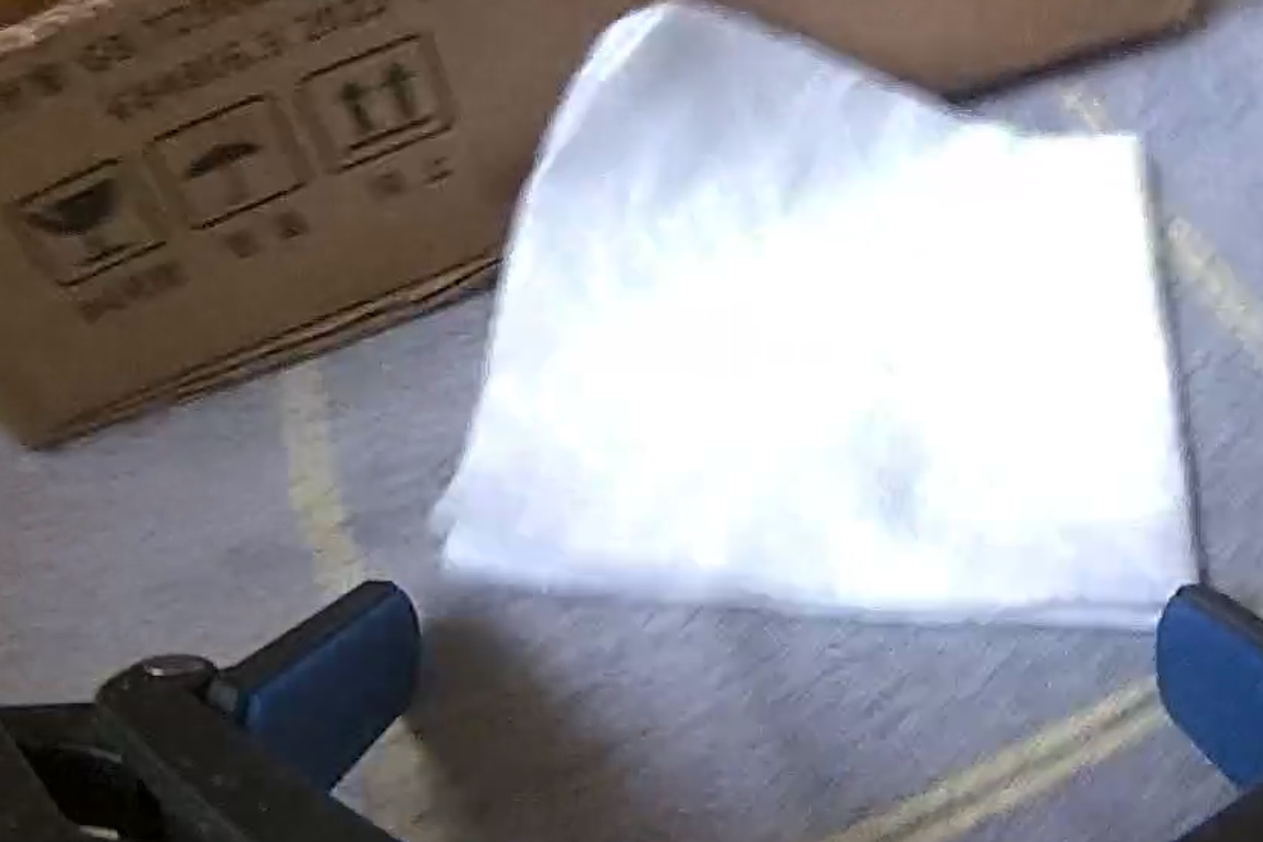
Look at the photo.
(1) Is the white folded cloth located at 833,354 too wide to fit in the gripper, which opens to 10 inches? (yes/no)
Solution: no
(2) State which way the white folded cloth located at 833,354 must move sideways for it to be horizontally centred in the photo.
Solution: left
